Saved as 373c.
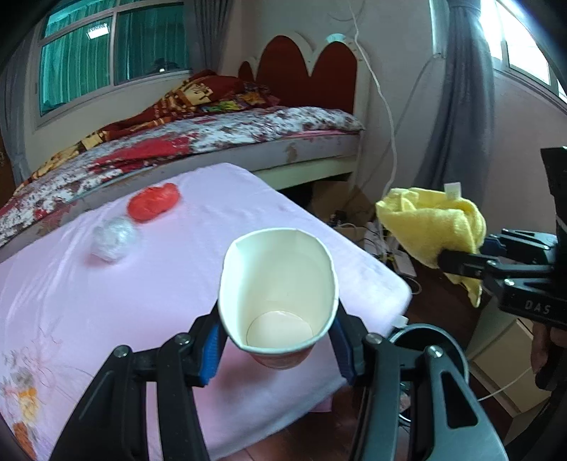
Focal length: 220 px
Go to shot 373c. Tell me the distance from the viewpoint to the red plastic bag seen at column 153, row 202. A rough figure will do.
I'd estimate 13 inches.
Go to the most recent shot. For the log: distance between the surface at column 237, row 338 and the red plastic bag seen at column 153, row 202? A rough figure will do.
approx 13 inches
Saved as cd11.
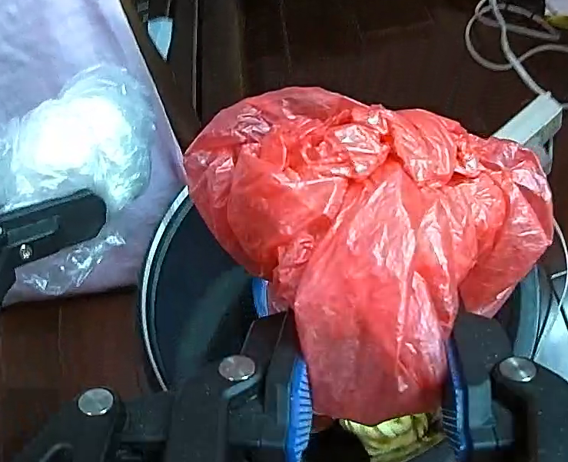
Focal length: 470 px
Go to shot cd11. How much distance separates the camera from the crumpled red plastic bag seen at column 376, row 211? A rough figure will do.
4 inches.
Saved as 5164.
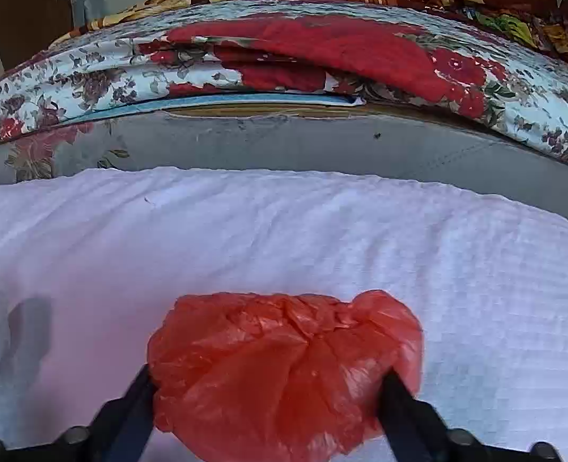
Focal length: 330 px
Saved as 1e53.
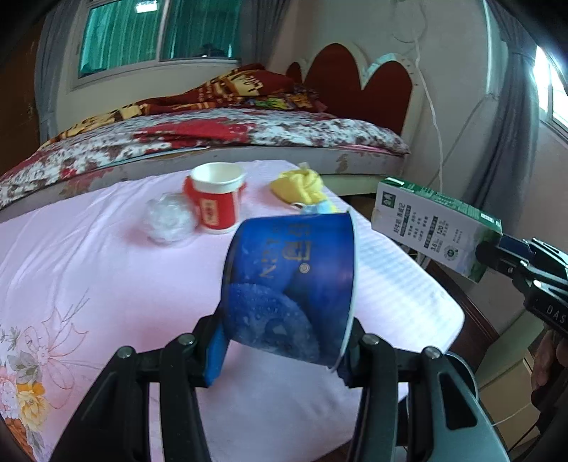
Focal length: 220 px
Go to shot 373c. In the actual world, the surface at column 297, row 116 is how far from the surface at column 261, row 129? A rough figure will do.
It comes to 8 inches.
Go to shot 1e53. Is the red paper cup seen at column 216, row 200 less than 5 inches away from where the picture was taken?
No
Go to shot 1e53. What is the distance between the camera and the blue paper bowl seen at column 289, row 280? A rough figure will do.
3 inches from the camera.
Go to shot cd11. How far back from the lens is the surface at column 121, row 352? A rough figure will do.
Looks like 22 inches.
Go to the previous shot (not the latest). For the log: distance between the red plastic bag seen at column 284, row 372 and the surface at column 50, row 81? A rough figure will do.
roughly 15 inches
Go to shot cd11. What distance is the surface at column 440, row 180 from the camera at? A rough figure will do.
Depth: 4 inches.
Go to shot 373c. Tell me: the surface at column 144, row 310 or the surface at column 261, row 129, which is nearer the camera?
Looks like the surface at column 144, row 310.
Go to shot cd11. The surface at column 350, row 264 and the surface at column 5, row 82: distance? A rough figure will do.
Estimated: 11 inches.
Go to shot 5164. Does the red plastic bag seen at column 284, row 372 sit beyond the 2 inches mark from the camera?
Yes
